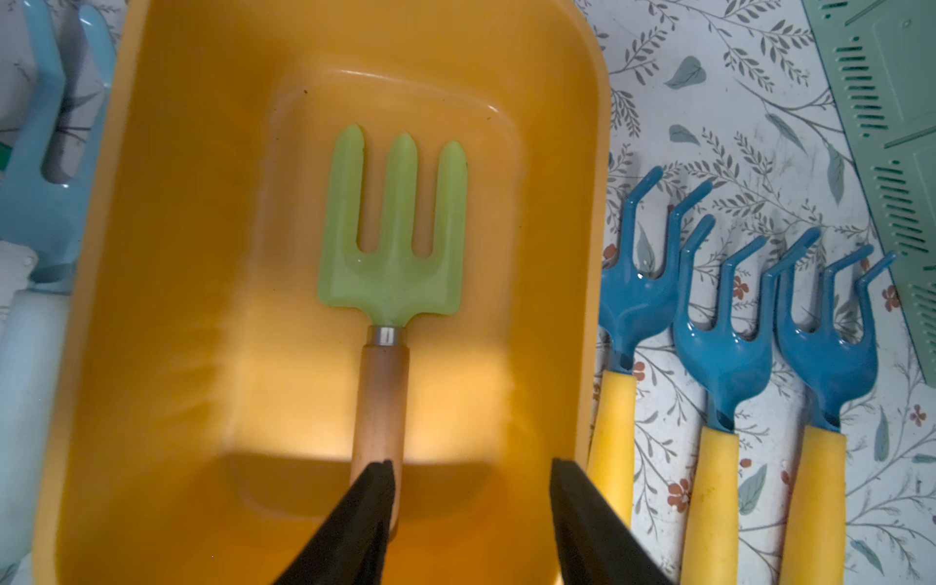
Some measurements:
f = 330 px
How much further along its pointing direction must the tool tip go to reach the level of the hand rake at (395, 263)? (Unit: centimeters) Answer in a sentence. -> Ignoring sideways offset, the hand rake at (395, 263) is ahead of the fingertips along the tool axis by 9.1 cm.
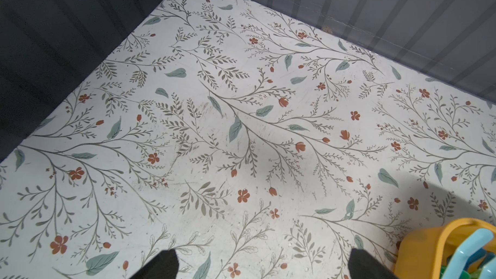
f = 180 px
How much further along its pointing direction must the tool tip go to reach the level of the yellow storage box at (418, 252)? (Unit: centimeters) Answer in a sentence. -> Ignoring sideways offset, the yellow storage box at (418, 252) is ahead of the fingertips along the tool axis by 6.5 cm.
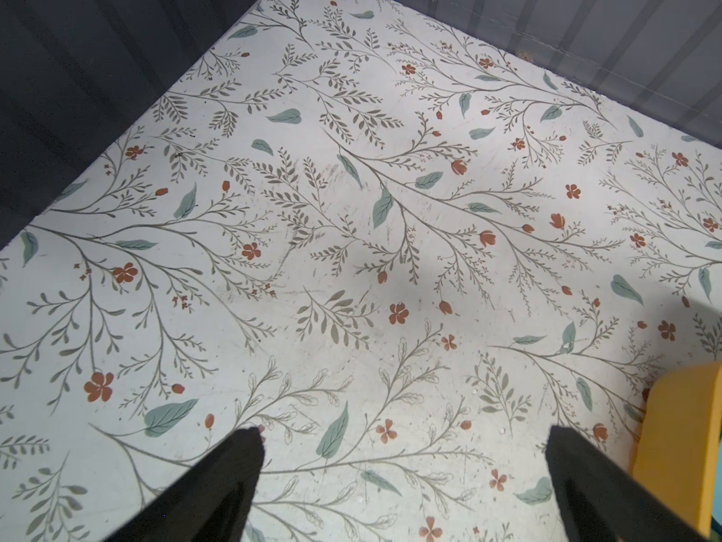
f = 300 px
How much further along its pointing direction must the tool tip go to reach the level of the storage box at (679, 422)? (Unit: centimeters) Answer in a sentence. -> Ignoring sideways offset, the storage box at (679, 422) is ahead of the fingertips along the tool axis by 6.9 cm.
